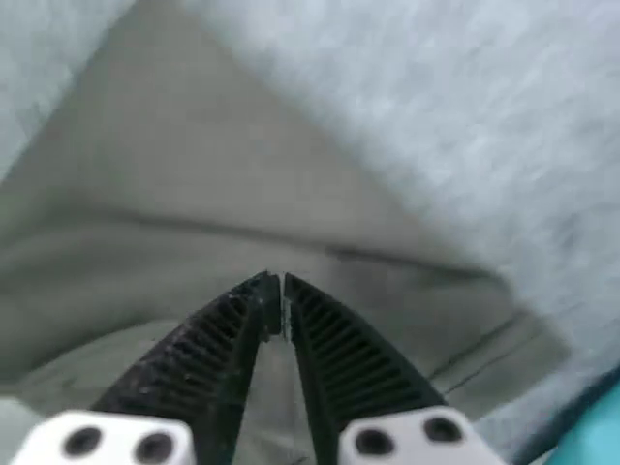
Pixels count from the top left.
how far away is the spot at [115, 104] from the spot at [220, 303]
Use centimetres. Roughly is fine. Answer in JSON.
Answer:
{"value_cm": 8}
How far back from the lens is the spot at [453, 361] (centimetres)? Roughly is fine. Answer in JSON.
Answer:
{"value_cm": 18}
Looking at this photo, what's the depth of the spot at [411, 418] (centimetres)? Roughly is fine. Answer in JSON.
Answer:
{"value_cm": 8}
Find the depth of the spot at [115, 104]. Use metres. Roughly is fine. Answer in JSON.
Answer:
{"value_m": 0.14}
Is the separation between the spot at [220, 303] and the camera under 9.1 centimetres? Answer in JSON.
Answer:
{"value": false}
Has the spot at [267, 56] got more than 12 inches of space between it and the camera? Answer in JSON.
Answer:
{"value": false}
